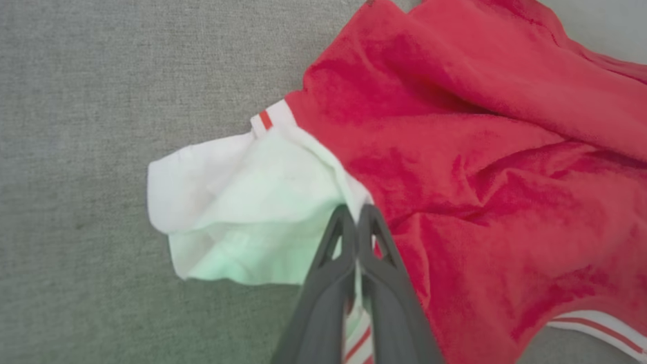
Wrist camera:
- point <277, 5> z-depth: 191 millimetres
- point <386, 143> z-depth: 159 millimetres
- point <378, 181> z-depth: 155 millimetres
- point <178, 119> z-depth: 156 millimetres
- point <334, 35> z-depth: 189 millimetres
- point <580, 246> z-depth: 153 millimetres
